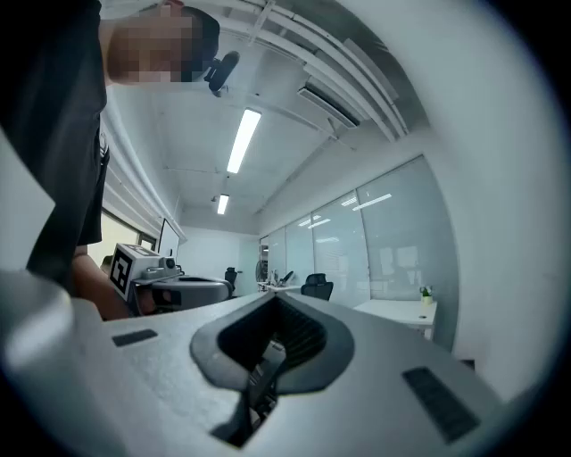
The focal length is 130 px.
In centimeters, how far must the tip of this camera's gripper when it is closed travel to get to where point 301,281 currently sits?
297.6

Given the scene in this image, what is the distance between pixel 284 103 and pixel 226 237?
4.36m

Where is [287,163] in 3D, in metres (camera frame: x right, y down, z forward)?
(0.070, -1.389, 2.824)

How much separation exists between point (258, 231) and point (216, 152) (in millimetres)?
3373

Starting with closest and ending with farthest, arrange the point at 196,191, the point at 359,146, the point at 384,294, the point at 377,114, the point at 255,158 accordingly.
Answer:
the point at 377,114
the point at 384,294
the point at 359,146
the point at 255,158
the point at 196,191

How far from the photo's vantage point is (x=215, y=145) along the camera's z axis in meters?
2.14

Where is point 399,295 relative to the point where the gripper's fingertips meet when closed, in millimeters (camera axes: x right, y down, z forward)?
(1392, 787, 1122)

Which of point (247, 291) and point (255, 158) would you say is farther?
point (247, 291)

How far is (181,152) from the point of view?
2.13 m

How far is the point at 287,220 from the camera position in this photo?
3520mm

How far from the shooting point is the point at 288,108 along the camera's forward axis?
1.60m

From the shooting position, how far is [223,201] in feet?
10.72

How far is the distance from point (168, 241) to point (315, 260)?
246.8 centimetres

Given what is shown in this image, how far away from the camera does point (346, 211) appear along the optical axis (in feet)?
6.84

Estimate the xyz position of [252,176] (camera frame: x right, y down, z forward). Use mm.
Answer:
(-799, -1233, 3148)

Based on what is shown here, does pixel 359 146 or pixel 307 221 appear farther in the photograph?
pixel 307 221

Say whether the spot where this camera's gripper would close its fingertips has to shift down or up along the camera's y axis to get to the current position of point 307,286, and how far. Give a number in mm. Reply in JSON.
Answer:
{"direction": "down", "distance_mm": 805}

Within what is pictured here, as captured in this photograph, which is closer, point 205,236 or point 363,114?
point 363,114

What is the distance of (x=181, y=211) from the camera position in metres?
4.10

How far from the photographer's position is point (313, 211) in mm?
2779

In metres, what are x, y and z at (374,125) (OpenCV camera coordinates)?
(1.411, -1.591, 1.590)

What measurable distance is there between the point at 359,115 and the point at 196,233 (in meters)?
5.24

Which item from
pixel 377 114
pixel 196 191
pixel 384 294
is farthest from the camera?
pixel 196 191

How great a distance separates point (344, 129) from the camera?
6.650ft

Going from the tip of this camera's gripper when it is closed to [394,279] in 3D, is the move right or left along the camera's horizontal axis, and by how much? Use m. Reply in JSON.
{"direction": "right", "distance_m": 1.362}

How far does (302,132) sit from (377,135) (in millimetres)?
1250

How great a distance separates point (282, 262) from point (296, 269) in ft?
2.06
